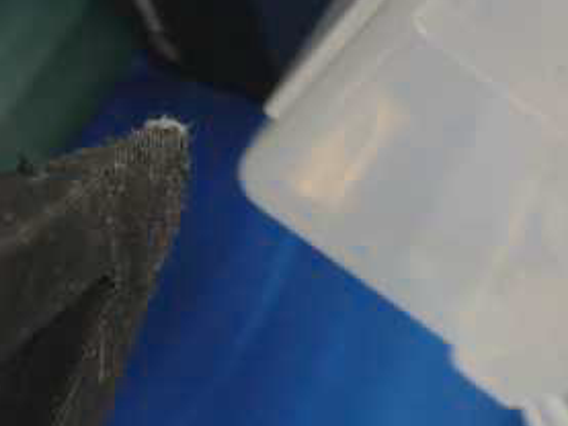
| the point at 564,343 depth estimate | 0.316 m |
| true distance the point at 140,424 to the point at 236,3 | 0.114 m |
| est. distance the point at 560,375 to the point at 68,82 | 0.157 m |
| the point at 128,179 depth | 0.144 m |
| the point at 140,424 or the point at 9,308 farther away | the point at 140,424 |
| the point at 236,3 range from camera | 0.322 m |
| far object the point at 68,82 vs the point at 560,375 | the point at 68,82 |
| 3D distance between the point at 128,179 and the point at 9,308 | 0.033 m |
